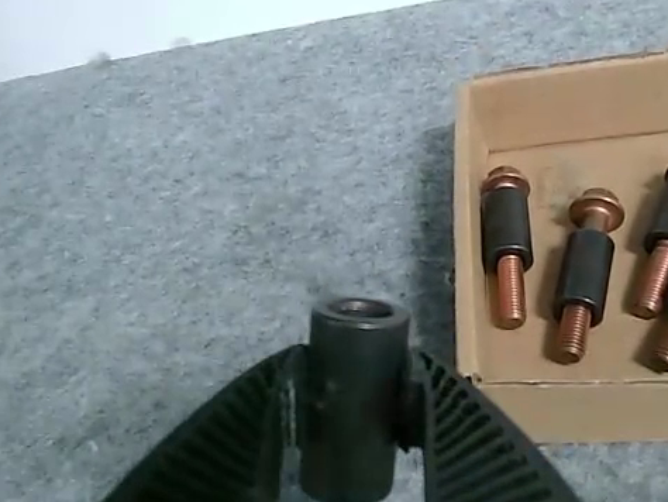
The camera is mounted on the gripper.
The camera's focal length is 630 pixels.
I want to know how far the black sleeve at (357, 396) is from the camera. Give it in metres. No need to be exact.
Estimated at 0.12 m.

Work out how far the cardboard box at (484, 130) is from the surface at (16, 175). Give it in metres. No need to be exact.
About 0.28 m, straight-line.

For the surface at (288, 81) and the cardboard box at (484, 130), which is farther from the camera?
The surface at (288, 81), it's more distant.

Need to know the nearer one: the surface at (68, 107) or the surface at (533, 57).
That would be the surface at (533, 57).

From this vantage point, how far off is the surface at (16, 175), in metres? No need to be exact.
I'd estimate 0.39 m.

